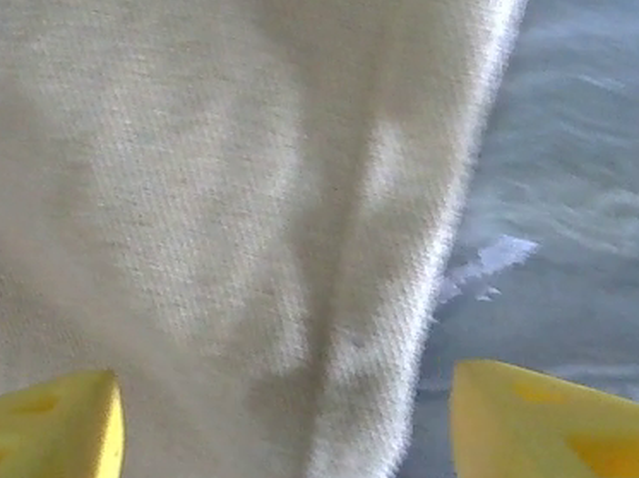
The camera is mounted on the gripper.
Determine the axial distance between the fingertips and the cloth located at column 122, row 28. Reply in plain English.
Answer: 1.9in along the approach axis.
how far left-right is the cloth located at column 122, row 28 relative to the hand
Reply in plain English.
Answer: Probably 1.1in left.
